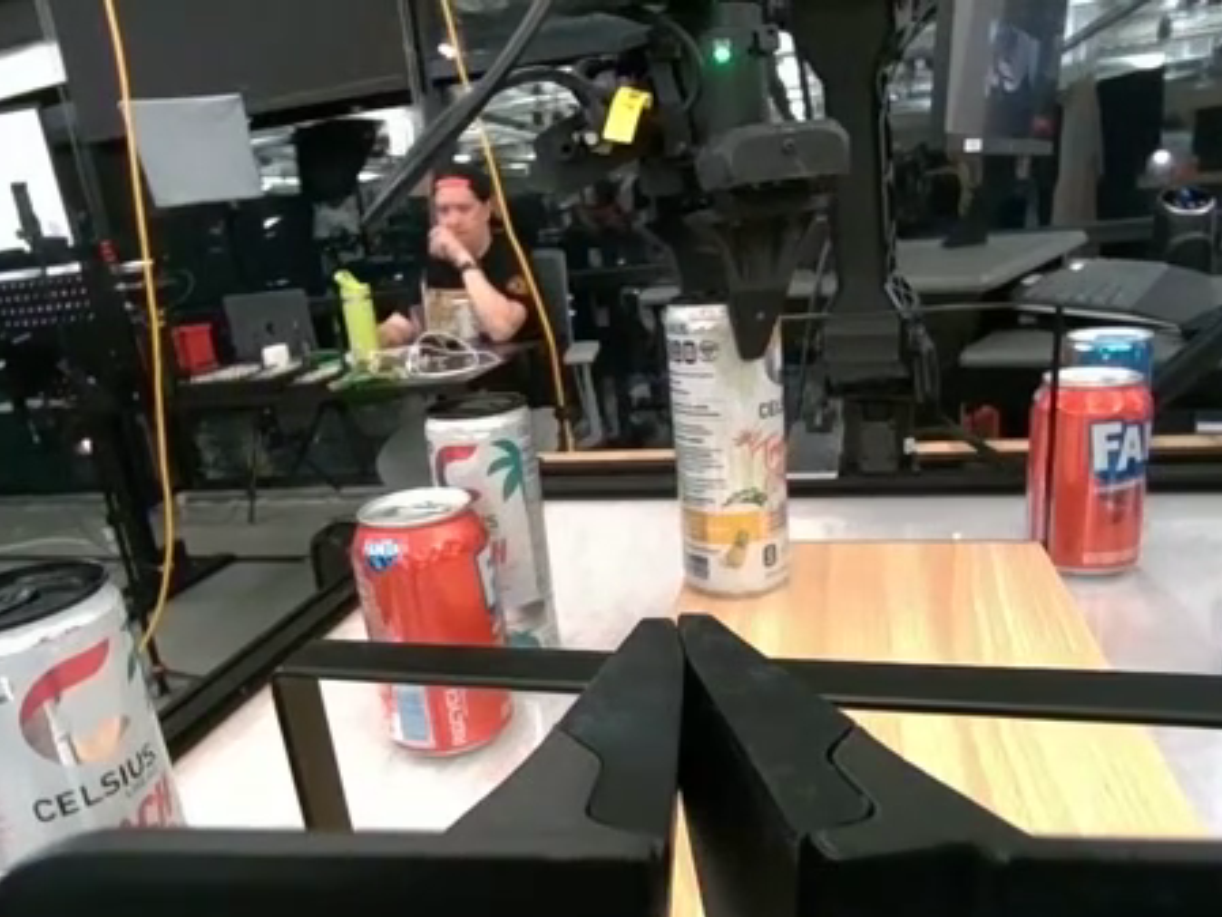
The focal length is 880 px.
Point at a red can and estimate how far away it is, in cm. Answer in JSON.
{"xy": [1087, 515], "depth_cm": 53.6}
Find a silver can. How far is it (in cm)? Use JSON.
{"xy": [23, 665], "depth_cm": 23.0}
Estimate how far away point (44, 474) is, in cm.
433.4
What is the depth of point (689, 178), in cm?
41.5
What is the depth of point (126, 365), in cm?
233.0
